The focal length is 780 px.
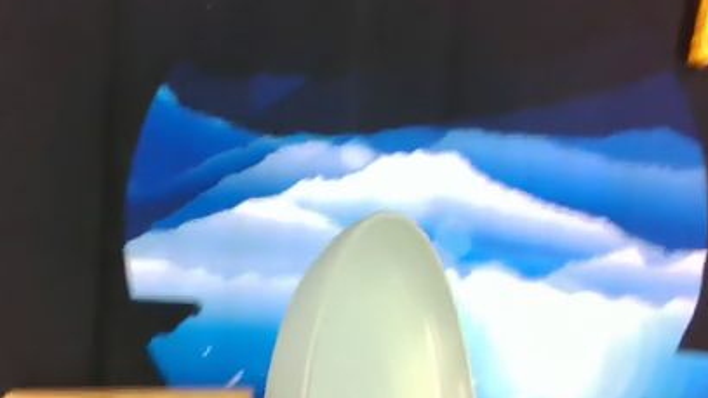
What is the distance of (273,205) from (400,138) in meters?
0.09

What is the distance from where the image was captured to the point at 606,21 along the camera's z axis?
507mm

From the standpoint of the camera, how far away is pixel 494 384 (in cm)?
50.0

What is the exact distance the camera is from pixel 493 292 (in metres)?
0.50

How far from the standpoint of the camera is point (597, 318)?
504mm

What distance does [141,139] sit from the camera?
19.40 inches

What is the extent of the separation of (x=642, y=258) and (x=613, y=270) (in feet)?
0.06

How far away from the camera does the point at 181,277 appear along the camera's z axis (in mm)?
492

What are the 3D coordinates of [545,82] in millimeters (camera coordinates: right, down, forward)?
(118, -72, 505)

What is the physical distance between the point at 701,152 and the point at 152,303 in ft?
1.16

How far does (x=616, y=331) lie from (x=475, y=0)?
0.22 metres

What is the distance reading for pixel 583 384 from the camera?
1.649 feet

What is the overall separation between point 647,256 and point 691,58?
0.405 ft

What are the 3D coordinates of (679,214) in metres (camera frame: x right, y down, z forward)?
(0.200, 0.010, 0.507)

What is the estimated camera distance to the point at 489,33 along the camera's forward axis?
50.4 centimetres

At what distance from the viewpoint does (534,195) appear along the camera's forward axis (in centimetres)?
50.3

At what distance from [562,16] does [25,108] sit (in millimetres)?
342

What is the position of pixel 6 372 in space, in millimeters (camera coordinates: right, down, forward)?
(-223, 111, 484)
